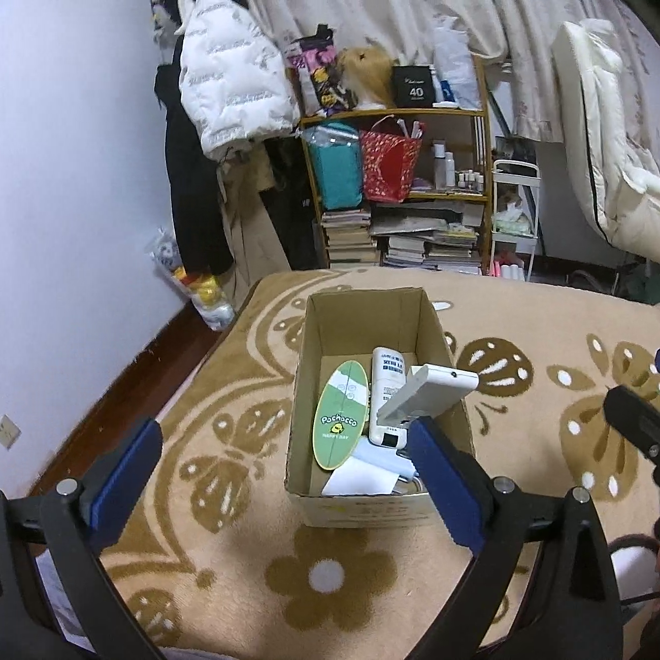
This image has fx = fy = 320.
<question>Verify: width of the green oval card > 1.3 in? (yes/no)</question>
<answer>Yes</answer>
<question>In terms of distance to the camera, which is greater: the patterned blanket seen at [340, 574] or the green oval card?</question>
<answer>The green oval card</answer>
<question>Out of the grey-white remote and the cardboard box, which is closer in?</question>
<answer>The grey-white remote</answer>
